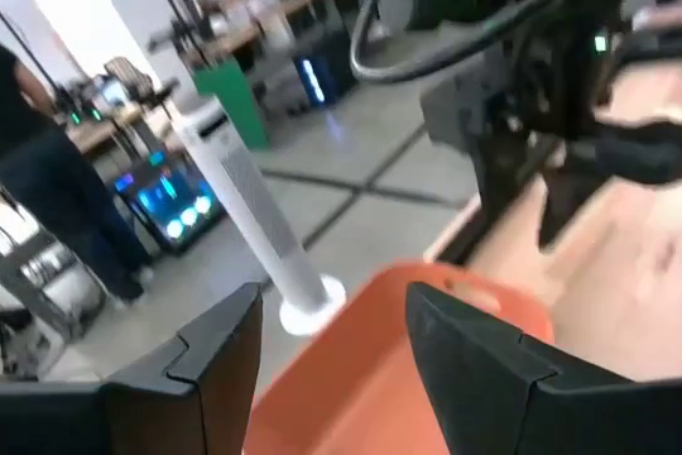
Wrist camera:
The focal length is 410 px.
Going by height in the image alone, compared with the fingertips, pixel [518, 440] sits lower.
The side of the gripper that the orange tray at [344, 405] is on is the right.
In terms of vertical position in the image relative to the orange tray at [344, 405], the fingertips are further up.
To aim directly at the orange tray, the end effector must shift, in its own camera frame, down.
